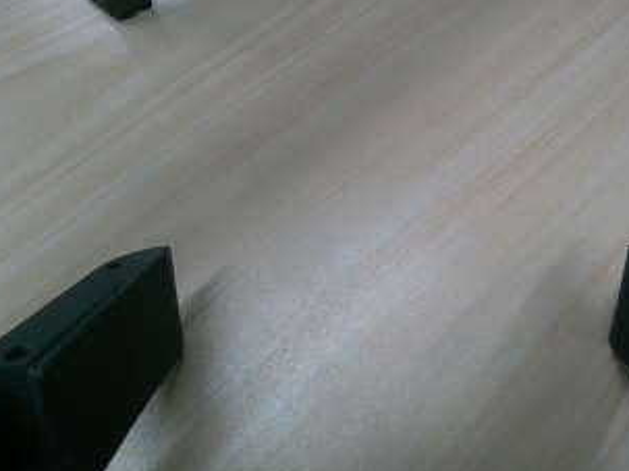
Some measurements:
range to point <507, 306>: 11 cm
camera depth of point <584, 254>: 12 cm
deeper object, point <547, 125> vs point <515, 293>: point <547, 125>
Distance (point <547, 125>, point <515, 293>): 6 cm
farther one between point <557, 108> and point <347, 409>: point <557, 108>
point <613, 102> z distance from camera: 14 cm
